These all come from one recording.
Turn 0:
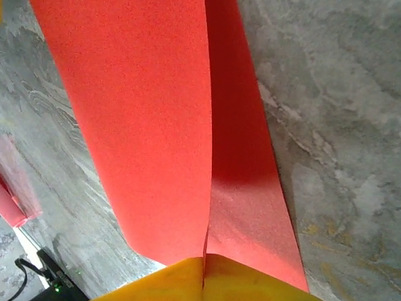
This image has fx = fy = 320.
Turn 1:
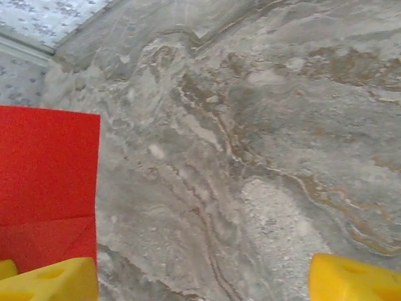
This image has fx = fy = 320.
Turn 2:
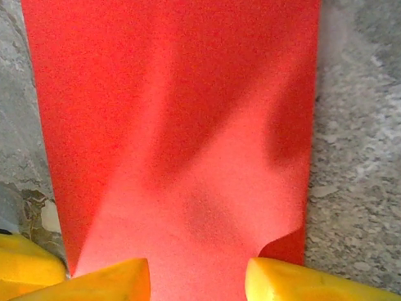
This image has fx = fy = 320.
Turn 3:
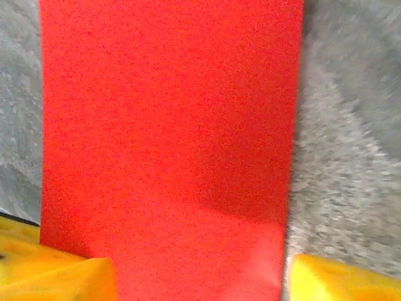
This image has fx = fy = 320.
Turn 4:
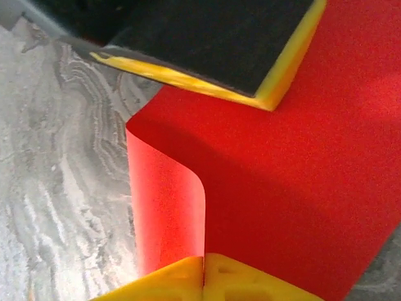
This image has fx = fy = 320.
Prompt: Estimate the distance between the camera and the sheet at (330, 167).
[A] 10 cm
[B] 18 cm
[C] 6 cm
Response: [A]

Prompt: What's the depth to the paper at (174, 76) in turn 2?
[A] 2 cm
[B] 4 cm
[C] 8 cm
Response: [C]

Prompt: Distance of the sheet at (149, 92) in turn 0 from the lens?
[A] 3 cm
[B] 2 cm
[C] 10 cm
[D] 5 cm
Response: [C]

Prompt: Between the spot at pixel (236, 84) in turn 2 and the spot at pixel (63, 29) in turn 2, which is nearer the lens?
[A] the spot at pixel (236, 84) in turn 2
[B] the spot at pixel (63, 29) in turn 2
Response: [A]

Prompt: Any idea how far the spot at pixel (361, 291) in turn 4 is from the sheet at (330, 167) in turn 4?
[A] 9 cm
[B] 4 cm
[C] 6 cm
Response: [B]

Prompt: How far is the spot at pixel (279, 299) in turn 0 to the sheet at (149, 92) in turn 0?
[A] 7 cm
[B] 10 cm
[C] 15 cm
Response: [A]

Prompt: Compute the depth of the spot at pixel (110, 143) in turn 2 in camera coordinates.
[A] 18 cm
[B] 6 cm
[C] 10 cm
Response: [C]

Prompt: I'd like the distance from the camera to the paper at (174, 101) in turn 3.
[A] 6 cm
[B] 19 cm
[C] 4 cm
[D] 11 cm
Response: [D]

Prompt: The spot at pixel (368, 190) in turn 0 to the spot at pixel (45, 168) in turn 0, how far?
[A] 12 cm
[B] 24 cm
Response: [B]

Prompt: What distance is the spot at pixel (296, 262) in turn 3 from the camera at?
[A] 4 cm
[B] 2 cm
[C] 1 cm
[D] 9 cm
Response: [D]

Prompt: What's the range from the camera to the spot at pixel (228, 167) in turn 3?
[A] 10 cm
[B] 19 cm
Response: [A]

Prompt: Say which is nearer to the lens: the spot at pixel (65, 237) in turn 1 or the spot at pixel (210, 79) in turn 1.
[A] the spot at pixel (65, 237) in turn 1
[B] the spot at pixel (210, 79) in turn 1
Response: [A]

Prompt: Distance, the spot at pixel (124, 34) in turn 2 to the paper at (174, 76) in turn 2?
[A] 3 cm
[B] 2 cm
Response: [B]

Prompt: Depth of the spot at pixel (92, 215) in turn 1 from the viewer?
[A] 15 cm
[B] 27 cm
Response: [B]

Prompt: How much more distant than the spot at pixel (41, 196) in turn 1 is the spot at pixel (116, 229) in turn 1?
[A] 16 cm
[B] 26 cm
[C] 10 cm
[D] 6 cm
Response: [A]

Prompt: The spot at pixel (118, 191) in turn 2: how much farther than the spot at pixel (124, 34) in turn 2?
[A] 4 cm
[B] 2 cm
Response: [B]

